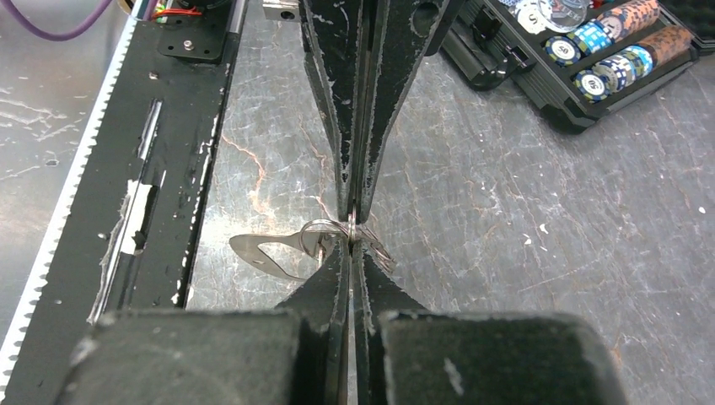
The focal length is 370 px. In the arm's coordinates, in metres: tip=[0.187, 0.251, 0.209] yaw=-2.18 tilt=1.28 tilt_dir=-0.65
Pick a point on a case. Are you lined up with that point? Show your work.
Case: at (490, 46)
Spot straight below the gripper: (325, 304)
Offset right in the picture ≈ 0.188 m
Offset up in the picture ≈ 0.304 m
Picture right, in the arm's axes = (cos(yaw), sin(yaw)) = (cos(-2.18), sin(-2.18)) = (-0.572, -0.820)
Picture up, in the arm's axes = (-sin(yaw), cos(yaw)) = (0.820, -0.572)
Move = offset right × picture right + offset up × picture up = 0.188 × (-0.572, -0.820) + 0.304 × (0.820, -0.572) = (0.142, -0.328) m
New position = tip + move = (0.187, 0.251) + (0.142, -0.328) = (0.329, -0.077) m
Distance to move = √(0.142² + (-0.328)²) = 0.357 m
Lined up (within 0.02 m)? 0.357 ≥ 0.02, so no
